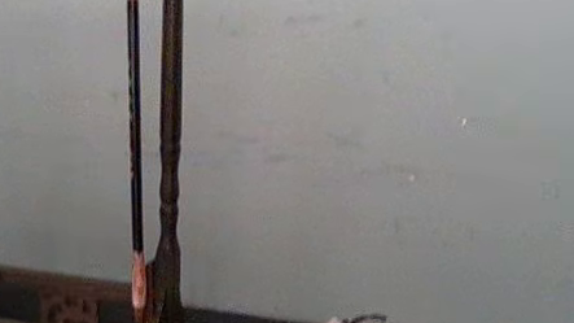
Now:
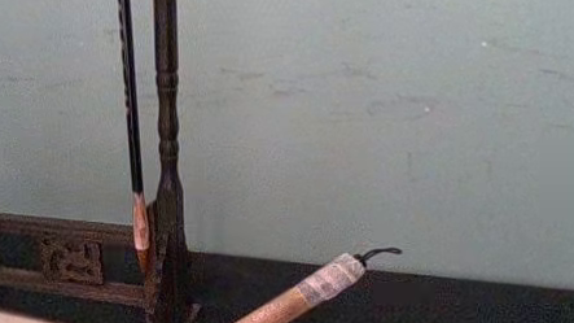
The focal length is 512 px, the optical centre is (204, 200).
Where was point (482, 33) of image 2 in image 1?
[462, 110]
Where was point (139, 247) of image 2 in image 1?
[136, 303]
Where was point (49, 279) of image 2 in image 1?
out of view
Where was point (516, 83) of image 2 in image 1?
[494, 157]
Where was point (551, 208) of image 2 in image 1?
[530, 275]
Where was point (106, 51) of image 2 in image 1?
[110, 111]
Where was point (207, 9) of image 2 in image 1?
[208, 78]
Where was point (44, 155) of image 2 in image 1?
[44, 206]
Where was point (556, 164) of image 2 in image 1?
[533, 233]
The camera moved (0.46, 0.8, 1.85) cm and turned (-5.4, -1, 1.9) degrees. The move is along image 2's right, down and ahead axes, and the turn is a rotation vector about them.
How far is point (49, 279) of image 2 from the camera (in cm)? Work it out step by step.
Same point in image 1: out of view, so can't triangulate
Estimated depth ≈ 37.5 cm
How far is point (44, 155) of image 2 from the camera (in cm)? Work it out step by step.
Same point in image 1: (44, 206)
Lens distortion: small
Without the rotation = (44, 206) rotated by (5.4, 1, -1.9) degrees = (53, 163)
Disparity in x = 53 - 44 = 9 px, too small to triangulate
Estimated depth ≈ 55.2 cm
